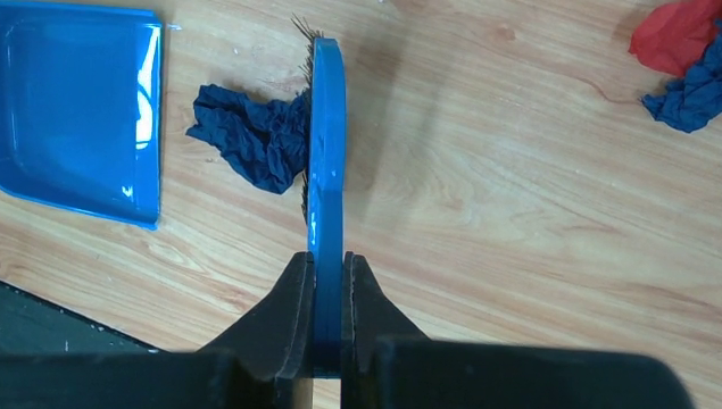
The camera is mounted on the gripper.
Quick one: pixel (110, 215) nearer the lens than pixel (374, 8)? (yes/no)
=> No.
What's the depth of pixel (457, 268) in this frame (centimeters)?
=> 28.2
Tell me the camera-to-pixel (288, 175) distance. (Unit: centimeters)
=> 26.5
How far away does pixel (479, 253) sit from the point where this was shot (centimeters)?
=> 27.8
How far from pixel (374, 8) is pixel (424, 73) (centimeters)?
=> 4.1
